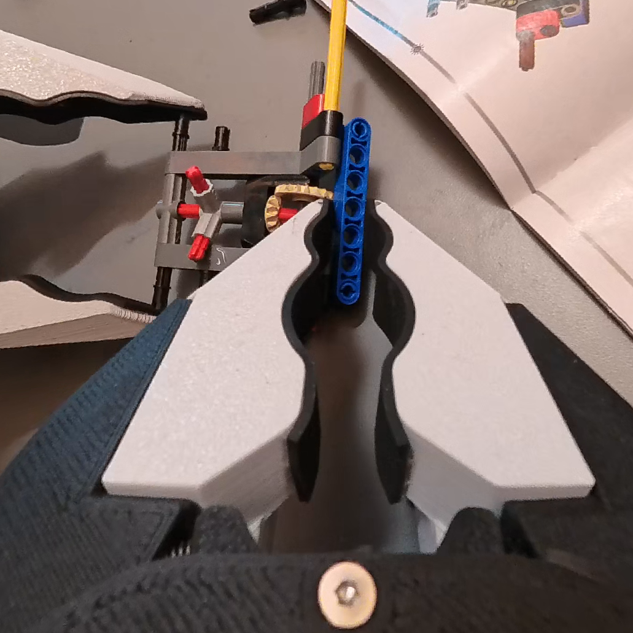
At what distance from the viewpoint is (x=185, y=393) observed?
0.08 meters

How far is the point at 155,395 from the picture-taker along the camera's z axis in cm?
7.9

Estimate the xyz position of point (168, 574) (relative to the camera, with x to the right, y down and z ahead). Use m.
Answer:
(-0.015, 0.026, 0.056)

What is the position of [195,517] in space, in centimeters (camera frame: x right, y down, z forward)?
(-1.5, 2.4, 6.7)

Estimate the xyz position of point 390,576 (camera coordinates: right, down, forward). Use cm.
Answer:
(0.8, 2.6, 5.5)

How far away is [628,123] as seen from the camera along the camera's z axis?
12.7 centimetres

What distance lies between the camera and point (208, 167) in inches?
6.35

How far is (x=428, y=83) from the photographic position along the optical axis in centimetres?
13.2

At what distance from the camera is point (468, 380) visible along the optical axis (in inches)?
3.11

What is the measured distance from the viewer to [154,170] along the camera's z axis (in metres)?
0.20

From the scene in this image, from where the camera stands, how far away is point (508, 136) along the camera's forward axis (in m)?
0.13

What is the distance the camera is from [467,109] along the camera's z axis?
0.419ft
